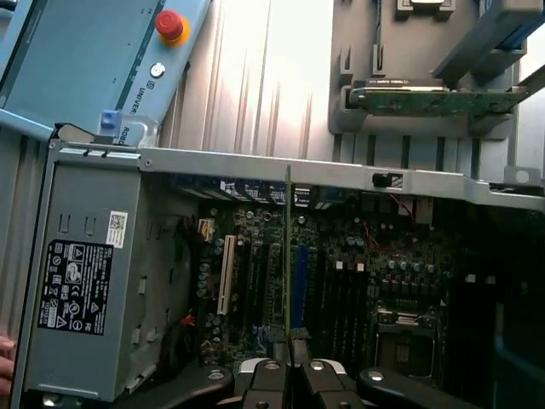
What's the distance to pixel column 318, row 239 from the camera position?
(a) 10.0 inches
(b) 14.7 inches
Answer:
(b)
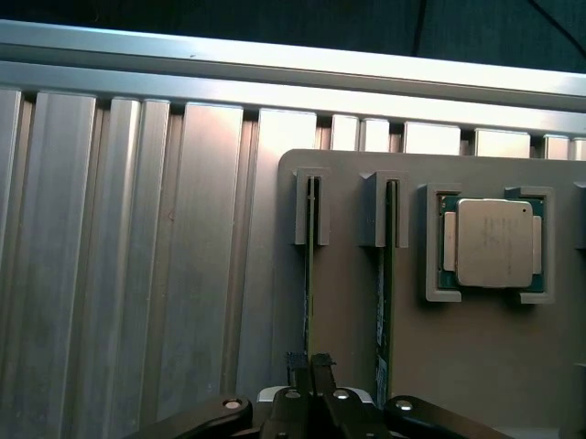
What's the distance to pixel column 453, row 310 from the camera position?
(a) 3.7 inches
(b) 7.2 inches
Answer:
(b)
